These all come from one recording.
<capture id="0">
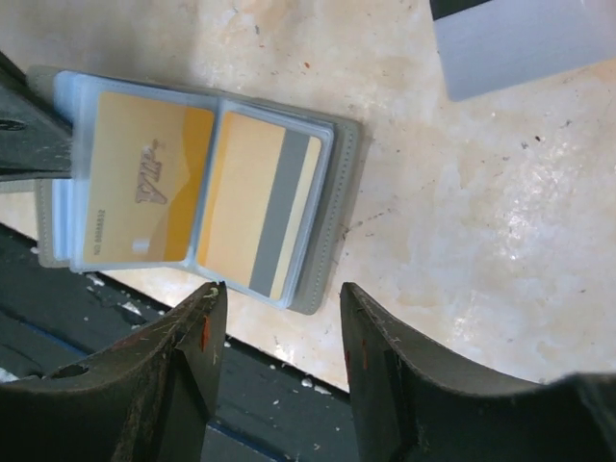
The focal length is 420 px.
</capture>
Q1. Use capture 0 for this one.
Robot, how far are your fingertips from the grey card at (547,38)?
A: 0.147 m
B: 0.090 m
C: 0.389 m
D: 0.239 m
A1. A

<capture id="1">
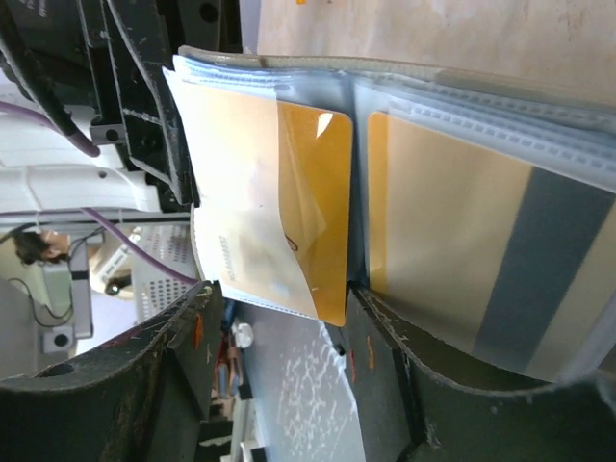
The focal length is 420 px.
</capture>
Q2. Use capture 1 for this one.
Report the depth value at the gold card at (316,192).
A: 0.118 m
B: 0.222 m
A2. A

